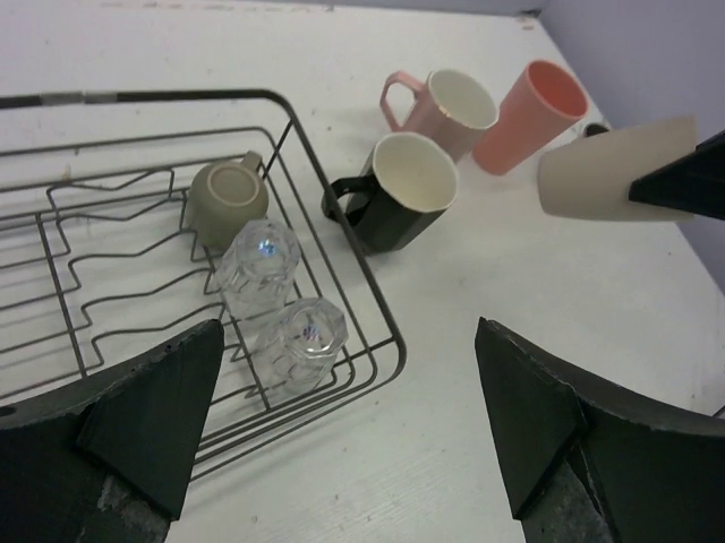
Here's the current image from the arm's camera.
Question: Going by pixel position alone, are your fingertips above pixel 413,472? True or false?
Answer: true

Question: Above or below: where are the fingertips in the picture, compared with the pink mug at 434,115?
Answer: below

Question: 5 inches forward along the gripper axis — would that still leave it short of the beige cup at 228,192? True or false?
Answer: true

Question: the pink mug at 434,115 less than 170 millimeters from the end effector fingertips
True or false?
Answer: false

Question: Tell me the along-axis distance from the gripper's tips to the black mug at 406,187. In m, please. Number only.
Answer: 0.243

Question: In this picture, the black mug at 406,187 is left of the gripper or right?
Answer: right

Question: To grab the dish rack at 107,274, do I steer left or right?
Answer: left

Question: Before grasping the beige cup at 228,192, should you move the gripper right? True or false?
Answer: false

